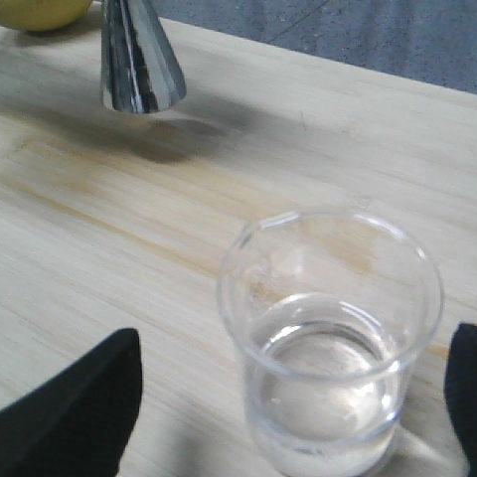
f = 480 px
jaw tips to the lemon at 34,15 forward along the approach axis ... 24.7 cm
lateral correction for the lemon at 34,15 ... Left
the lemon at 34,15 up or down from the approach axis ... Up
